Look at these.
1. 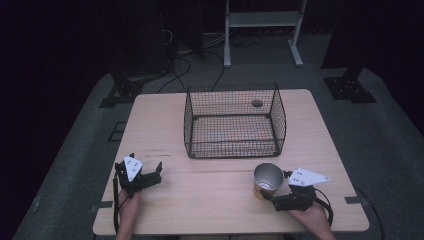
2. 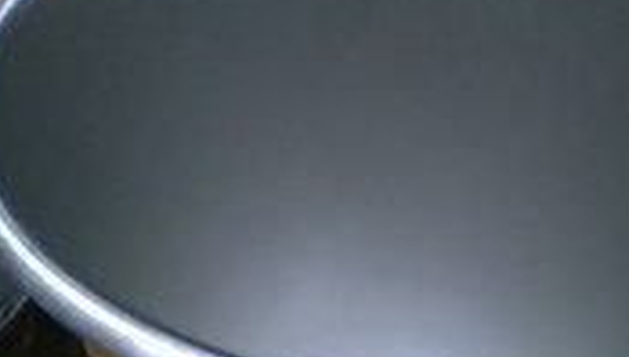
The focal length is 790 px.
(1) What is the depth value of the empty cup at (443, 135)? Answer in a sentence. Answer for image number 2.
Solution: The depth of the empty cup at (443, 135) is 4.3 in.
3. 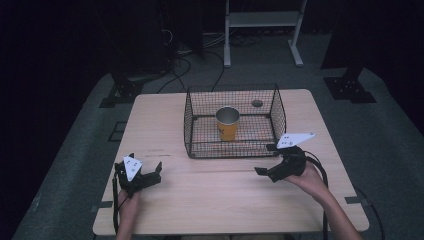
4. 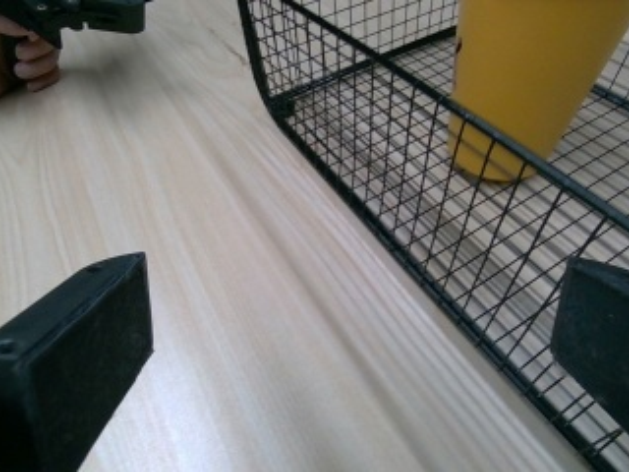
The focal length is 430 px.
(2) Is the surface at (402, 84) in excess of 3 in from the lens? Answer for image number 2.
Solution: Yes.
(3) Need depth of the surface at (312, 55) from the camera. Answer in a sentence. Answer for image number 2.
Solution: The camera sees the surface at (312, 55) at a depth of 4.0 in.
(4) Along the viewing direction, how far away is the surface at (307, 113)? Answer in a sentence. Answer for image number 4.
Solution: The image puts the surface at (307, 113) at a depth of 12.6 in.
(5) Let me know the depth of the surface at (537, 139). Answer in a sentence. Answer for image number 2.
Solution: The z-distance from the camera to the surface at (537, 139) is 4.0 in.
